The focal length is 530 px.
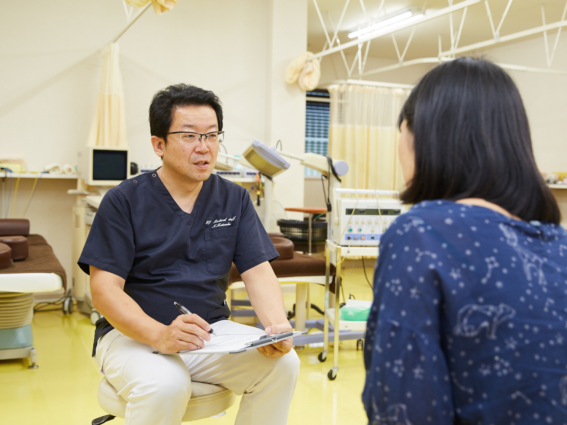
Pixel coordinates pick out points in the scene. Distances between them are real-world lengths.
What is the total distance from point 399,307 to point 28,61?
4.26m

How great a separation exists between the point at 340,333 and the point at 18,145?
287cm

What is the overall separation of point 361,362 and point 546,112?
4.41 meters

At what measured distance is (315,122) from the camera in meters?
7.24

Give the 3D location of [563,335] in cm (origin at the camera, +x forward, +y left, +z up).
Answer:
(73, -39, -17)

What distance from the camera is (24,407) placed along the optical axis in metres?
2.37

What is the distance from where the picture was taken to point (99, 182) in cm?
382

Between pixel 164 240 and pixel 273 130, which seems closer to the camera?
pixel 164 240

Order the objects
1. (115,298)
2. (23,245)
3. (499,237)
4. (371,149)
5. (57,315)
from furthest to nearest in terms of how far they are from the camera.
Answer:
(371,149)
(57,315)
(23,245)
(115,298)
(499,237)

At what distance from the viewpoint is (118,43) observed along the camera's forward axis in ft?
14.7

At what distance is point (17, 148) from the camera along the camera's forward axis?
13.7ft

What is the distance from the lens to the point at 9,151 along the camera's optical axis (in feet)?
13.6

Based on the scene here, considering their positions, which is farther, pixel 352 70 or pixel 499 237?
pixel 352 70

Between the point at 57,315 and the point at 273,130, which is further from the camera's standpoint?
the point at 273,130

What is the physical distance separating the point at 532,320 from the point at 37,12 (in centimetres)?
446

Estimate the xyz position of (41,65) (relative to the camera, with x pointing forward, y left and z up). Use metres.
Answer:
(4.22, 1.89, 1.15)

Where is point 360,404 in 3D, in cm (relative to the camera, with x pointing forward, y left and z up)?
(247, -36, -89)

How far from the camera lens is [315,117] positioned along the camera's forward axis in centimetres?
724

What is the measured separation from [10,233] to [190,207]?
2281mm

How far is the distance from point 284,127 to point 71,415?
3192 millimetres

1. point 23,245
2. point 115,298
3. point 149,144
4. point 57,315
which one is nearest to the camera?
point 115,298

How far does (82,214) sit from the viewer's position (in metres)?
3.86

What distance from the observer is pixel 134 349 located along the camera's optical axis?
1411 mm
